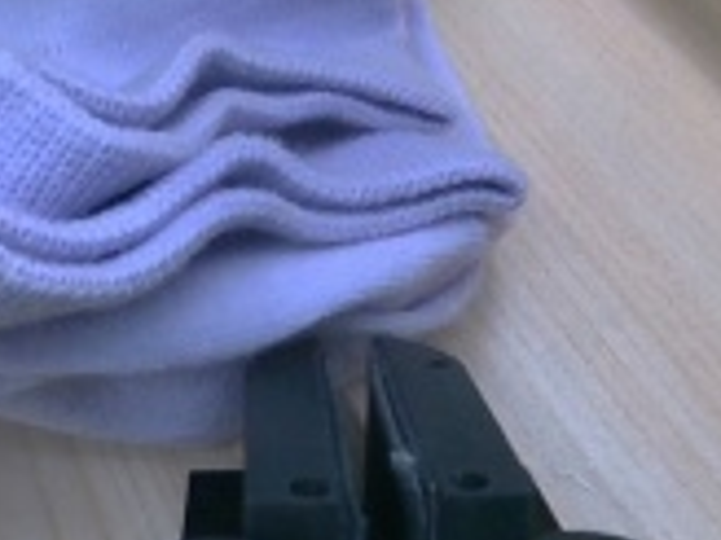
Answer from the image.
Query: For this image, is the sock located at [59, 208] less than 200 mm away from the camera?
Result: Yes.
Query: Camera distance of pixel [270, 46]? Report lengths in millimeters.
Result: About 100 mm.
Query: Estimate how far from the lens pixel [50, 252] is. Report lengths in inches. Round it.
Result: Estimated at 3 in.
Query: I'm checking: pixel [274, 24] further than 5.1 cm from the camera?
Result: Yes.
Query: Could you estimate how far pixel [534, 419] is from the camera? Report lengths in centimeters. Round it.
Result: Estimated at 12 cm.
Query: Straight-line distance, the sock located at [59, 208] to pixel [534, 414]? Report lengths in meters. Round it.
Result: Straight line: 0.06 m.
